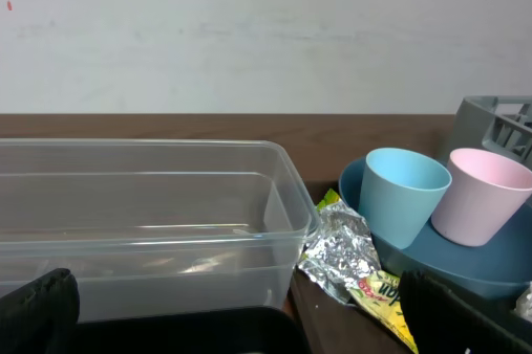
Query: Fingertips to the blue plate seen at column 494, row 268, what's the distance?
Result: The fingertips are 34.6 cm from the blue plate seen at column 494, row 268.
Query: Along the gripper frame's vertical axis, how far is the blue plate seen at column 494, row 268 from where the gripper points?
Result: In the gripper's frame, the vertical correction needed to align with the blue plate seen at column 494, row 268 is 16.0 cm down.
